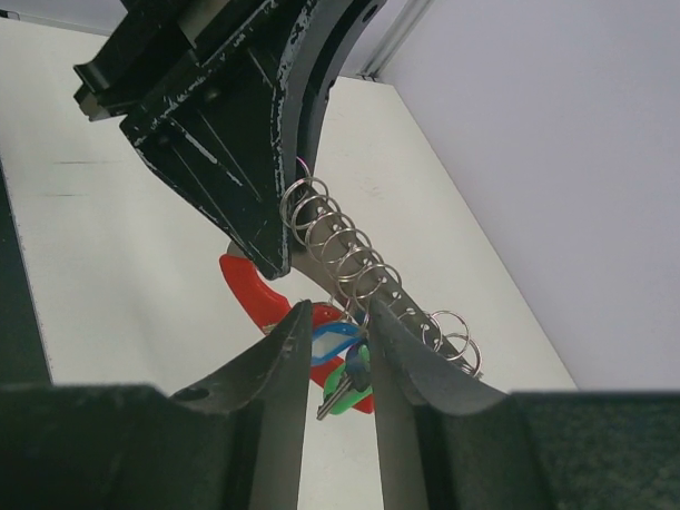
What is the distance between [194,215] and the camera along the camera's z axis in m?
0.494

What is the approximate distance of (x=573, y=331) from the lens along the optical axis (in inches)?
28.05

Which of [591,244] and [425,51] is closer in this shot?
[591,244]

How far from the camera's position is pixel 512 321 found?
0.717m

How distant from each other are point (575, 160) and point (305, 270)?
636 mm

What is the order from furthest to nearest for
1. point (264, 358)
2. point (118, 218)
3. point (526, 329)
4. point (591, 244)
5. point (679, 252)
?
1. point (526, 329)
2. point (591, 244)
3. point (679, 252)
4. point (118, 218)
5. point (264, 358)

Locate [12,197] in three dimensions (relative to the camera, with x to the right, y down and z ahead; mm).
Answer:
(-302, -53, 399)

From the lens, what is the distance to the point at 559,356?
2.414 feet

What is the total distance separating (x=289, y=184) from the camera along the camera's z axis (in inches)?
6.71

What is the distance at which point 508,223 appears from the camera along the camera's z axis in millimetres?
774

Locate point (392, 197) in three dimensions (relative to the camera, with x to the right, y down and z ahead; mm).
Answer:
(86, -94, 717)

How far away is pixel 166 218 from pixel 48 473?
1.562 feet

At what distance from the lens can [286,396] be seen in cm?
8.6

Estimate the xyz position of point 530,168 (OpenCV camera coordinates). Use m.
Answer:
(0.322, -0.146, 0.730)

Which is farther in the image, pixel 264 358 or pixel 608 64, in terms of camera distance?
pixel 608 64

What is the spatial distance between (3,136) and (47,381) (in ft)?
0.826

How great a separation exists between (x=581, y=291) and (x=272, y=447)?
744mm

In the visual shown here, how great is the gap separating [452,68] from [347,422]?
2.189ft

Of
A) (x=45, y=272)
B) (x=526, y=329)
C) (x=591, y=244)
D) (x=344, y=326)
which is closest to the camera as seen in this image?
(x=344, y=326)

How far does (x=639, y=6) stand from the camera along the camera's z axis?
1.929 ft

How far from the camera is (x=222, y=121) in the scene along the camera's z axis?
0.522 feet

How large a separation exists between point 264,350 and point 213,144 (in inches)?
3.79
